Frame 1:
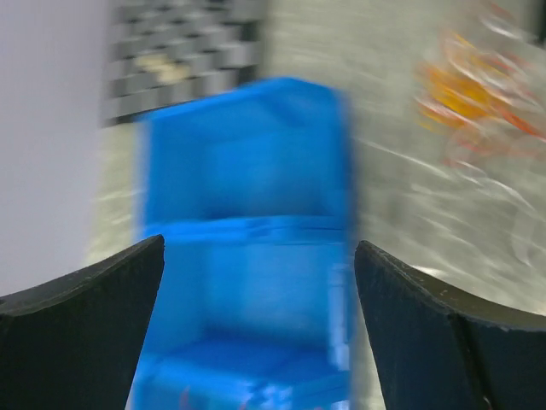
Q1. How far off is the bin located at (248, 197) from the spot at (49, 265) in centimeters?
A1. 39.5 cm

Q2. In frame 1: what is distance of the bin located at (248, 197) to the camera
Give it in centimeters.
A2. 46.1 cm

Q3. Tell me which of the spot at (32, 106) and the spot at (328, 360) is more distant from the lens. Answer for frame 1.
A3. the spot at (32, 106)

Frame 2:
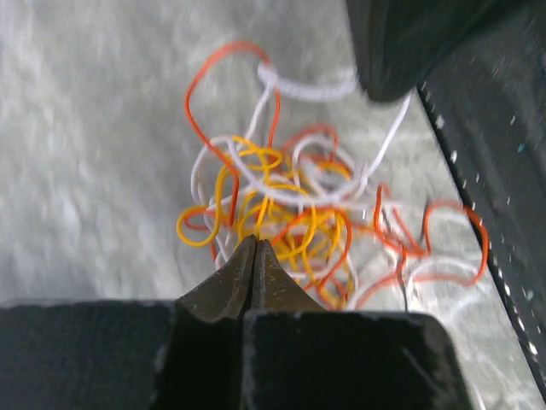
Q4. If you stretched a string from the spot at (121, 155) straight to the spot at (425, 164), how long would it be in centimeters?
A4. 17.2 cm

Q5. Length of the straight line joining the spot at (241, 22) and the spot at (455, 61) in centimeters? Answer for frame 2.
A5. 11.9 cm

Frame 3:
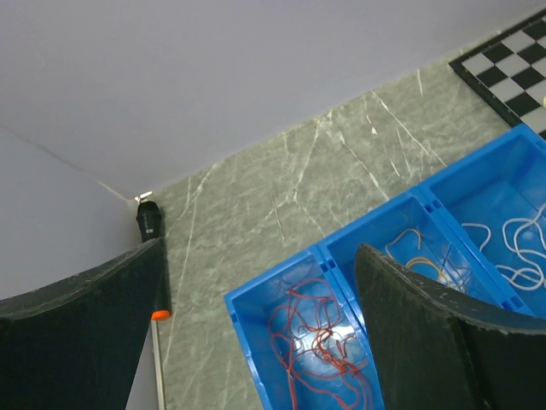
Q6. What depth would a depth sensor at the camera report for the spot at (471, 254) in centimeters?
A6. 38.5 cm

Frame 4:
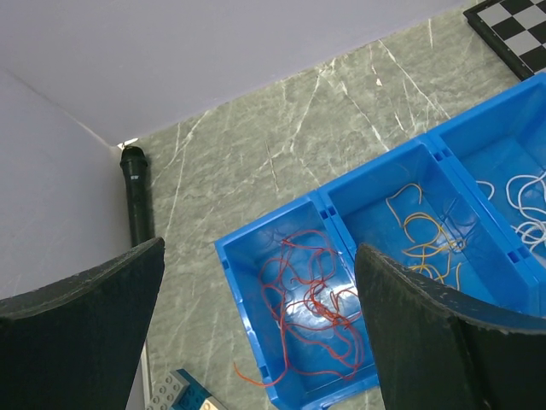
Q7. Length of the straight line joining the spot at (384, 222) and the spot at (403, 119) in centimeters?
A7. 18.1 cm

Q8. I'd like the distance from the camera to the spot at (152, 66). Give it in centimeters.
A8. 56.8 cm

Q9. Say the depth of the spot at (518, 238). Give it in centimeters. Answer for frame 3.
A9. 46.7 cm

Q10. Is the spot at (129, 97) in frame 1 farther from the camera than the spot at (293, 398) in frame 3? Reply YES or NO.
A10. YES

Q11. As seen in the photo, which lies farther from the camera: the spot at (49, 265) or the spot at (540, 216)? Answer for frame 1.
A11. the spot at (49, 265)

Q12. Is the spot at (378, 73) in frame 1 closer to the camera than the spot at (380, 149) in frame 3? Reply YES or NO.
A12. YES

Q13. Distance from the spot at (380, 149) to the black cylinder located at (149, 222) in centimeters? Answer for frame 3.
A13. 46.8 cm

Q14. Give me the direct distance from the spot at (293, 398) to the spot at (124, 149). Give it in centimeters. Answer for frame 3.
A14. 52.3 cm

